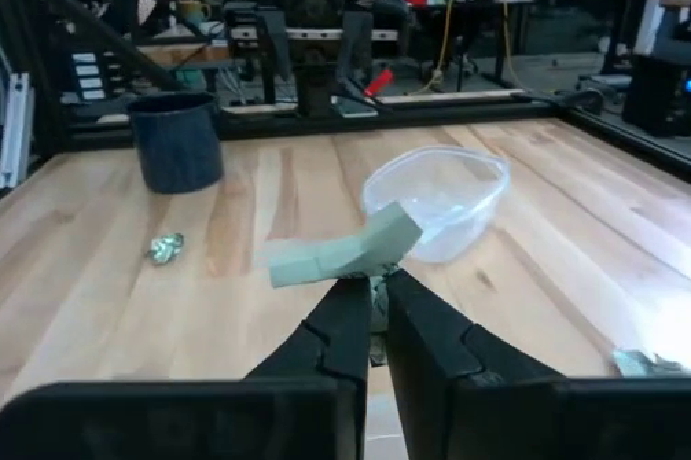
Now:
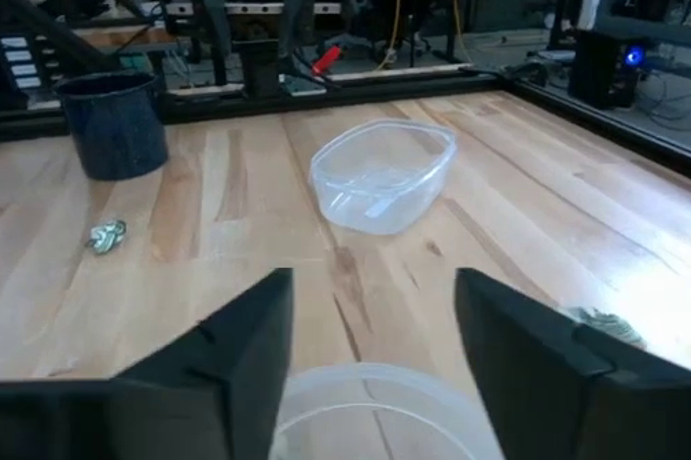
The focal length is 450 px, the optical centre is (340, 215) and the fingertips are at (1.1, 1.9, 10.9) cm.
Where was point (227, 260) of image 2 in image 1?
[278, 278]
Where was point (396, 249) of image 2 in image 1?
[446, 277]
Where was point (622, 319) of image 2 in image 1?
[685, 367]
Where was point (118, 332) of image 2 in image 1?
[175, 343]
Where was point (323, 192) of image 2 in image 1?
[374, 217]
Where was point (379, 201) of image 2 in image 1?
[430, 228]
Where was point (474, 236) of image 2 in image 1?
[526, 269]
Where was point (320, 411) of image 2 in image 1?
[380, 437]
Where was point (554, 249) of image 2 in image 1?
[611, 287]
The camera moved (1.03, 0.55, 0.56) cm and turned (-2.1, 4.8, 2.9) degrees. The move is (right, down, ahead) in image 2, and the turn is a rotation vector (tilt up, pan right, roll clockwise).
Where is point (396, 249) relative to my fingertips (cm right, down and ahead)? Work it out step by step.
In image 1: (446, 277)
Lens distortion: small
With the camera's turn undone = (446, 277) rotated by (2.1, -4.8, -2.9) degrees = (409, 255)
Shift in x = 409 - 396 = 13 px
Pixels from centre = 409 - 340 = 69 px
Depth = (focal length * move right - pixels from centre * move ahead) / shift = (450 * 1.03 - 69 * 0.56) / 13 = (463.5 - 38.64) / 13 = 424.86 / 13 = 32.7 cm
Right of the camera = (x - centre x) * depth / focal length = (396 - 340) * 32.7 / 450 = 4.1 cm
Down from the camera = (y - centre y) * depth / focal length = (249 - 215) * 32.7 / 450 = 2.5 cm
Offset = (right, down, depth) - fingertips = (4.1, 2.5, 32.7) - (1.1, 1.9, 10.9) = (3.0, 0.6, 21.8) cm
Between the fingers? no
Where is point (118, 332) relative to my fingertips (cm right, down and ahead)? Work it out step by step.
In image 1: (175, 343)
Lens distortion: small
With the camera's turn undone = (175, 343) rotated by (2.1, -4.8, -2.9) degrees = (139, 339)
Shift in x = 139 - 118 = 21 px
Pixels from centre = 139 - 340 = -201 px
Depth = (focal length * move right - pixels from centre * move ahead) / shift = (450 * 1.03 - (-201) * 0.56) / 21 = (463.5 - (-112.56)) / 21 = 576.06 / 21 = 27.4 cm
Right of the camera = (x - centre x) * depth / focal length = (118 - 340) * 27.4 / 450 = -13.5 cm
Down from the camera = (y - centre y) * depth / focal length = (332 - 215) * 27.4 / 450 = 7.1 cm
Offset = (right, down, depth) - fingertips = (-13.5, 7.1, 27.4) - (1.1, 1.9, 10.9) = (-14.6, 5.2, 16.5) cm
Between the fingers? no
